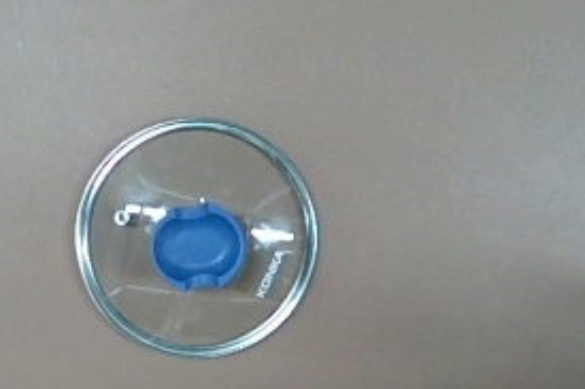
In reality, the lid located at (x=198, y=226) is 17.3cm wide.
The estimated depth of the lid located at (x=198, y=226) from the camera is 54.0cm.
